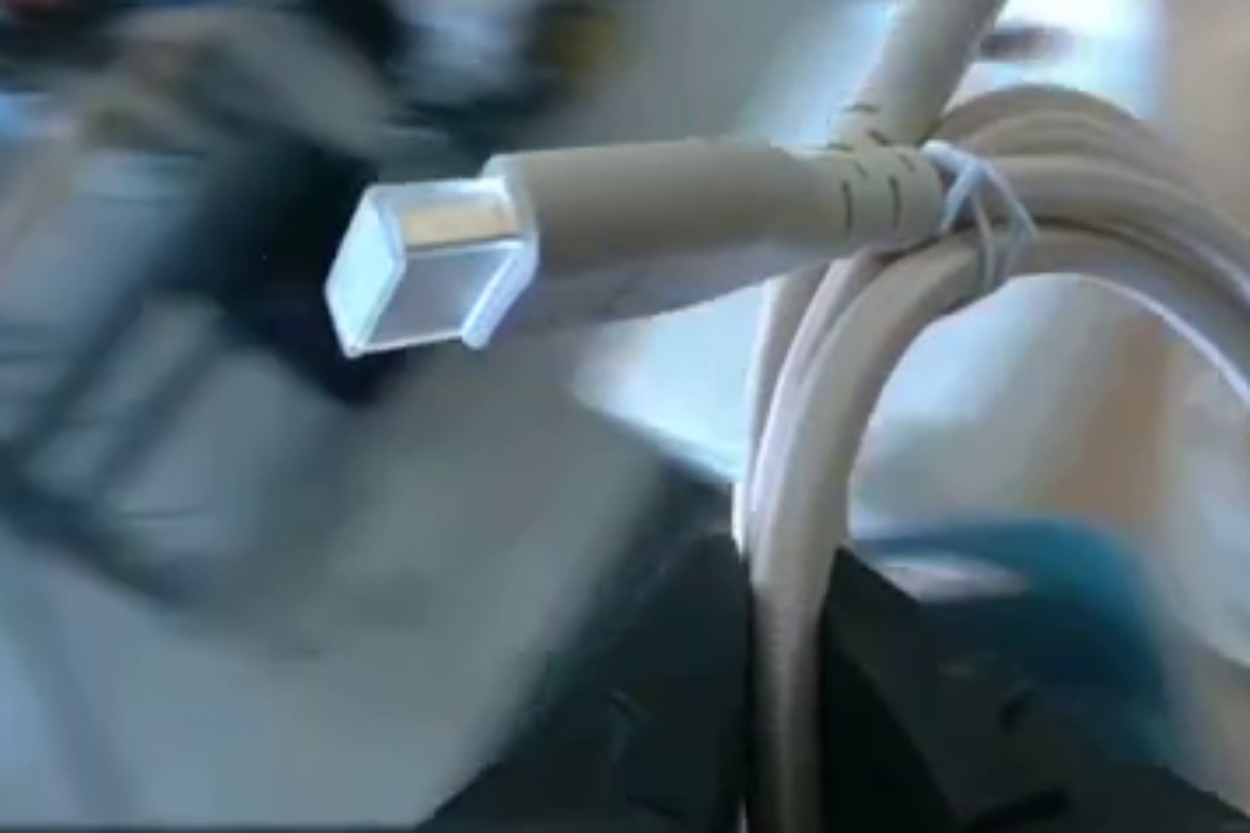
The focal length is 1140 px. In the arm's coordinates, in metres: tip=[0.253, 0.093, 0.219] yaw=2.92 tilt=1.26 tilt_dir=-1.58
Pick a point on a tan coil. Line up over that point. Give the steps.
Tan coil: pixel (786, 645)
Going straight down, the gripper lands: below the image
Gap right in the image ≈ 0.006 m
Gap up in the image ≈ -0.014 m, ignoring height (the point only appears above the landing spot because of the viewpoint)
Image right, in the arm's axes = (cos(yaw), sin(yaw)) = (cos(2.92), sin(2.92)) = (-0.976, 0.220)
Image up, in the arm's axes = (-sin(yaw), cos(yaw)) = (-0.220, -0.976)
Move = gap right × image right + gap up × image up = 0.006 × (-0.976, 0.220) + (-0.014) × (-0.220, -0.976) = (-0.003, 0.015) m
Goal = tip + move = (0.253, 0.093) + (-0.003, 0.015) = (0.250, 0.108) m
Distance to move = √((-0.003)² + 0.015²) = 0.015 m
Lined up to begin with (within 0.02 m)? 0.015 < 0.02, so yes
